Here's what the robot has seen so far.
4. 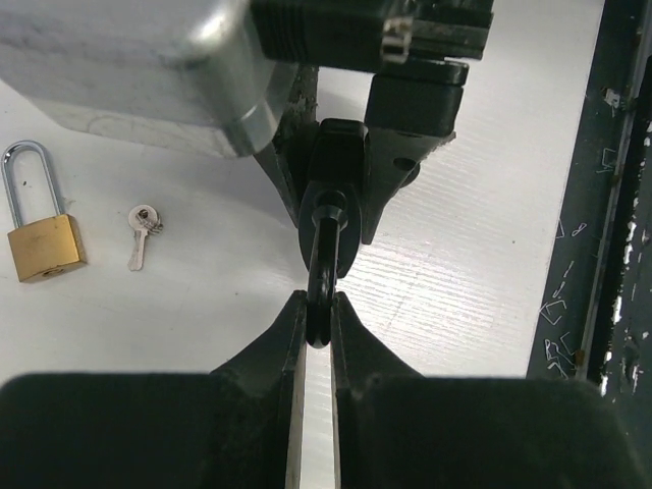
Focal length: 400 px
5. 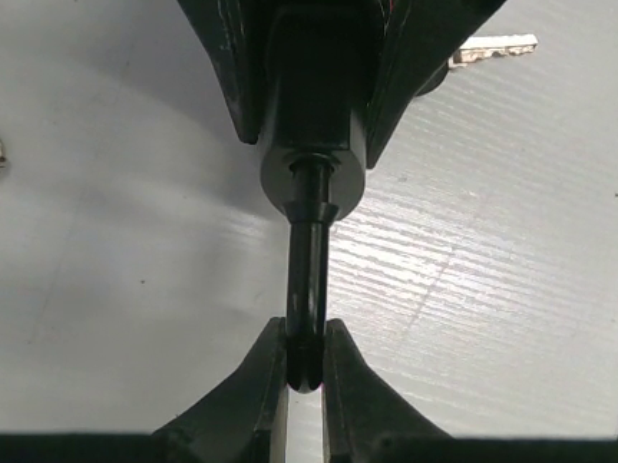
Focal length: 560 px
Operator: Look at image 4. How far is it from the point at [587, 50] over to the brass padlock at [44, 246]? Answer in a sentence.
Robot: It comes to 0.34m.
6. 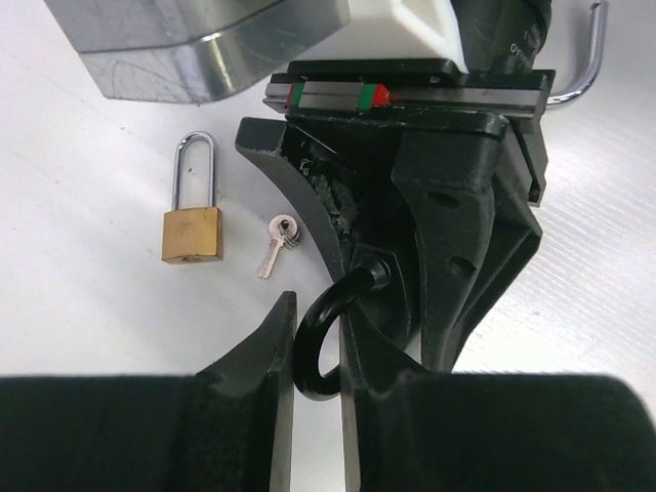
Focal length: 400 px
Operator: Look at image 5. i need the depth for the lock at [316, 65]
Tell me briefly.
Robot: Estimated at 0.13m.
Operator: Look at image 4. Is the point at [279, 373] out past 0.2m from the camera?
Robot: no
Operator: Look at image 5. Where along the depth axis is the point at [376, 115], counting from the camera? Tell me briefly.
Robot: Roughly 0.14m from the viewpoint.
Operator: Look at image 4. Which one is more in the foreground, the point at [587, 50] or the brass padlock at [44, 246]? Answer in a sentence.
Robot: The brass padlock at [44, 246] is closer.
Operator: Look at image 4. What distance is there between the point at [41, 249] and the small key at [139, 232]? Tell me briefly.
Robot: 0.04m or so.
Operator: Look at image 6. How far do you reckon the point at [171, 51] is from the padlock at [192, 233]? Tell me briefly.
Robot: Straight line: 0.13m.
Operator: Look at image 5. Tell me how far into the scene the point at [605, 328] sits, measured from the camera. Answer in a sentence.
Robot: The point at [605, 328] sits about 0.19m away.
